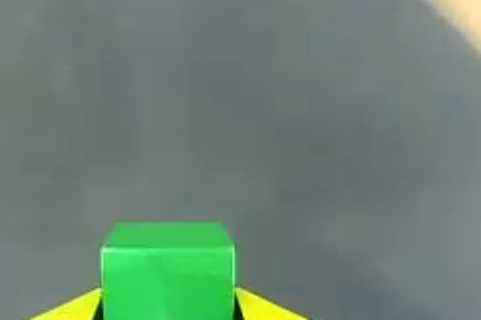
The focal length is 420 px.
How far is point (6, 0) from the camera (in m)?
0.17
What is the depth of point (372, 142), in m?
0.17
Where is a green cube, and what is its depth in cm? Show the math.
Position in the image: (167, 275)
Edges: (102, 293), (233, 293)
Size in the image = 233 − 102 = 131 px
Real size ≈ 3.2 cm
Distance = focal length × real size ÷ size in the image = 420 × 3.2 ÷ 131 = 10.3 cm
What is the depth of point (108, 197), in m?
0.16
